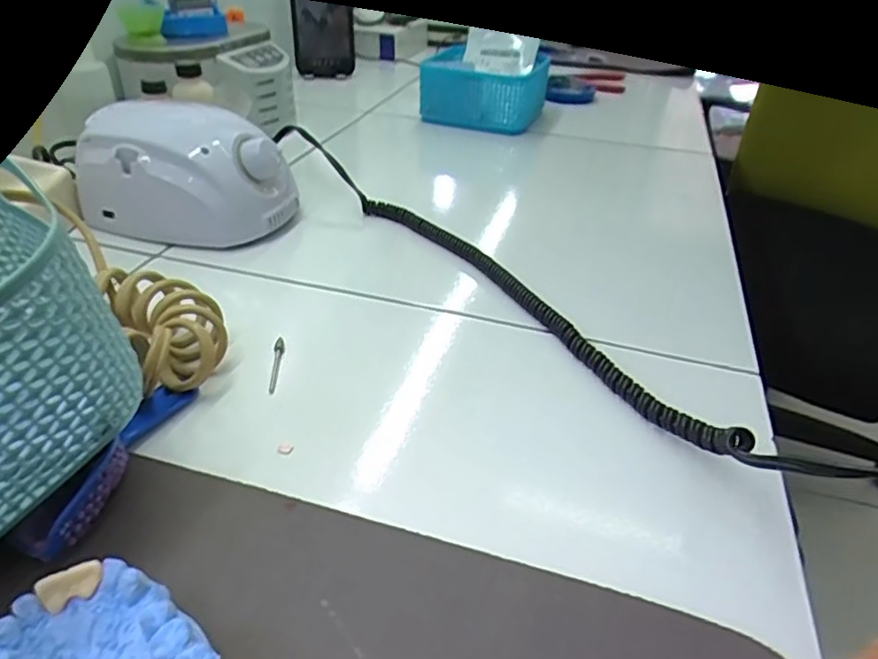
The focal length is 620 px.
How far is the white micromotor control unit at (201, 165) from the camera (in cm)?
45.6
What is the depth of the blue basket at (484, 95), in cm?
72.9
